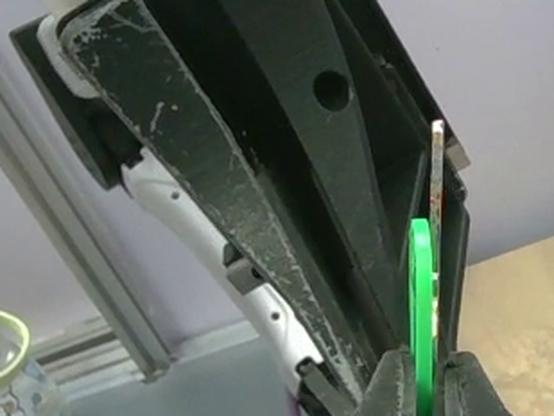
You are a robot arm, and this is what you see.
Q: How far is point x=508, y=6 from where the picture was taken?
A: 67.8 centimetres.
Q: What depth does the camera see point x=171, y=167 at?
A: It's about 18.8 centimetres away.
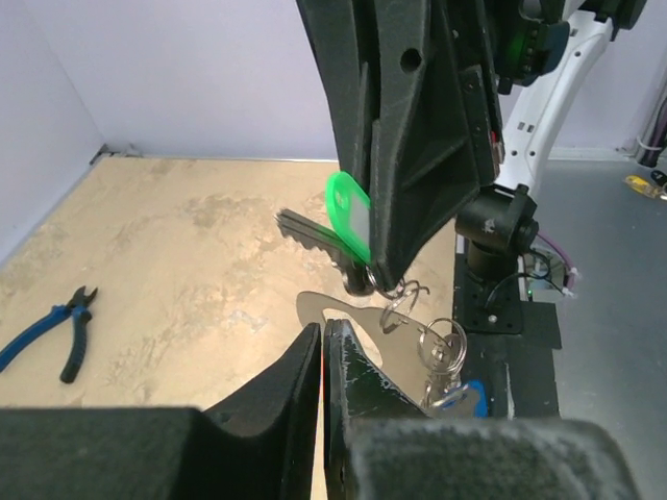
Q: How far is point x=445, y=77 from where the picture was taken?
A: 17.9 centimetres.
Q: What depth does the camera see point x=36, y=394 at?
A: It's about 56.5 centimetres away.
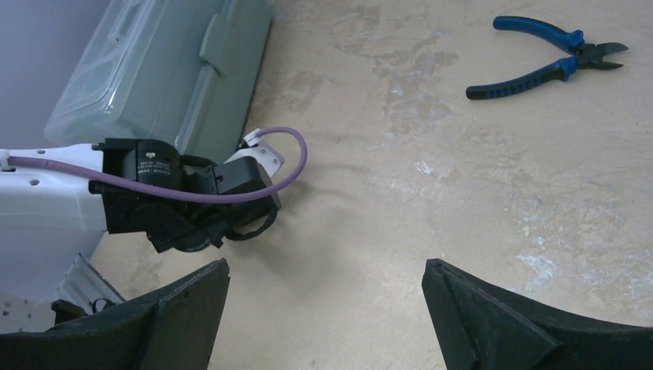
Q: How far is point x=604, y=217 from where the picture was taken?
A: 30.2 centimetres.
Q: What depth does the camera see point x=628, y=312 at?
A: It's about 26.9 centimetres away.
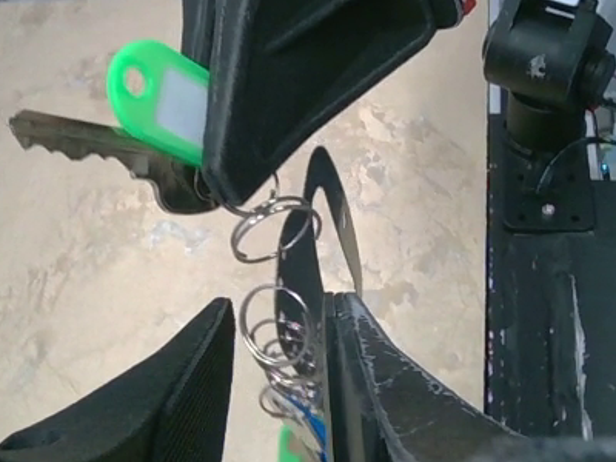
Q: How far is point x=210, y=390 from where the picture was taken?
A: 10.4 centimetres.
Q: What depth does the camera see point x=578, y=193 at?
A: It's about 53.1 centimetres away.
